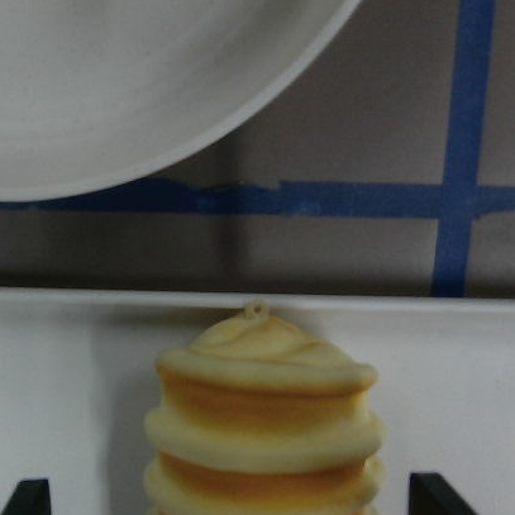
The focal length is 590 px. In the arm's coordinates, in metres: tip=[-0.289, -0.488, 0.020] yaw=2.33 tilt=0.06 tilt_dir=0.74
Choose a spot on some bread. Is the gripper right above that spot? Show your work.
Bread: pixel (262, 454)
Going straight down, the gripper lands at: (225, 488)
Gap right in the image ~ 0.007 m
Gap up in the image ~ 0.018 m
Image right, in the arm's axes = (cos(yaw), sin(yaw)) = (cos(2.33), sin(2.33)) = (-0.688, 0.725)
Image up, in the arm's axes = (-sin(yaw), cos(yaw)) = (-0.725, -0.688)
Move = gap right * image right + gap up * image up = 0.007 * (-0.688, 0.725) + 0.018 * (-0.725, -0.688) = (-0.018, -0.007) m
Goal = tip + move = (-0.289, -0.488) + (-0.018, -0.007) = (-0.307, -0.495) m
Distance to move = sqrt((-0.018)**2 + (-0.007)**2) = 0.019 m
Lined up (within 0.02 m)? 0.019 < 0.02, so yes
